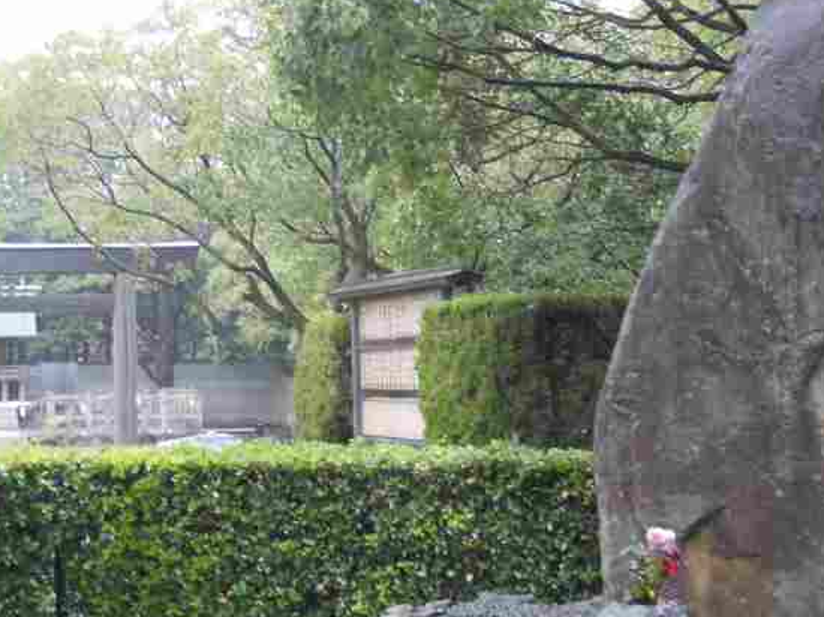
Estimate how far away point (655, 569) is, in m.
4.504
